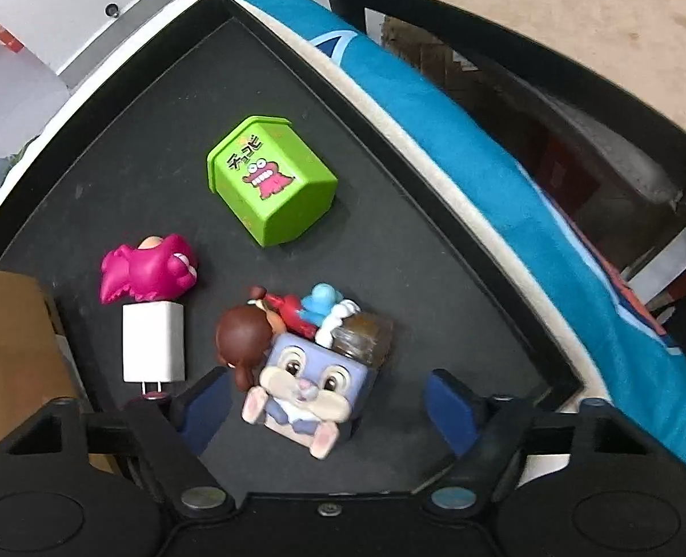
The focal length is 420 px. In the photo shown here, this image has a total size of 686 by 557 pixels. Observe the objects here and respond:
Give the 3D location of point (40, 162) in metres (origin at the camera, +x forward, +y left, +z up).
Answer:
(0.285, 0.256, 0.098)

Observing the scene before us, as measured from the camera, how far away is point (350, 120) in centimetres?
23.2

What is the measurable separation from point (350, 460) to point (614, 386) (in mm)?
139

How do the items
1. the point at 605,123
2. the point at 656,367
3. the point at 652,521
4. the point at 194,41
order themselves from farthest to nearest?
the point at 194,41
the point at 605,123
the point at 656,367
the point at 652,521

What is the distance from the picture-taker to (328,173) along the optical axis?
8.25 inches

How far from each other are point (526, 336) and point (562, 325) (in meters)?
0.026

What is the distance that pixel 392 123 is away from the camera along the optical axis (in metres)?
0.217

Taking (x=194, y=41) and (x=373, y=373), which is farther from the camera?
(x=194, y=41)

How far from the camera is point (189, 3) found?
32.1 cm

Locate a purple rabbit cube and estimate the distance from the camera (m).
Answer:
(308, 386), 0.178 m

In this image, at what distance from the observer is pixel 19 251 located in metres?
0.311

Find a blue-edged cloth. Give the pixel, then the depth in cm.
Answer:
[489, 154], 21.6 cm

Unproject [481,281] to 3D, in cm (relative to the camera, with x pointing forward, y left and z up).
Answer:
(21.2, -7.2, -0.1)

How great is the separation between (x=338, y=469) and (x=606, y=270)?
0.174m

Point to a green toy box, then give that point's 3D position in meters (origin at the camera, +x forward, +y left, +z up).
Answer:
[269,186], at (0.197, 0.035, 0.044)

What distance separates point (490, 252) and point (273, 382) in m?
0.112

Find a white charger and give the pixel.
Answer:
(154, 340)

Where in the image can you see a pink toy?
[149,275]

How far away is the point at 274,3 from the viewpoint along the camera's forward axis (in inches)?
11.44

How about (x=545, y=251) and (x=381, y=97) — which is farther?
(x=381, y=97)

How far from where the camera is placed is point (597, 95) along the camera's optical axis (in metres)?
0.206

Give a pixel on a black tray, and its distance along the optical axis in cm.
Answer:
(260, 67), 27.3 cm

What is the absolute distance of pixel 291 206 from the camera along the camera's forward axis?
202mm
